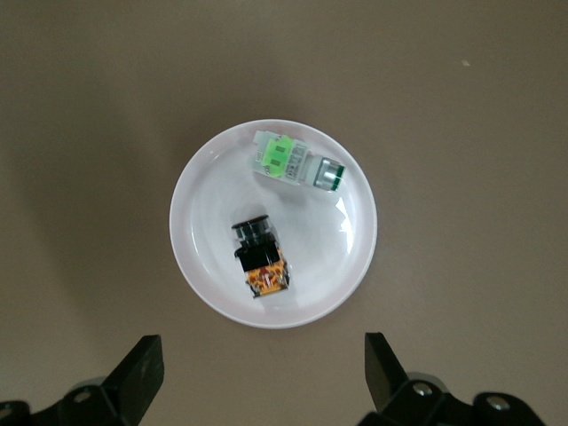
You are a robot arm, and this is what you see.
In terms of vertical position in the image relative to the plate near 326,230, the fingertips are further down.
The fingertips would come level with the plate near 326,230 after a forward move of 0.153 metres.
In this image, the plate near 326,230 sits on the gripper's right.
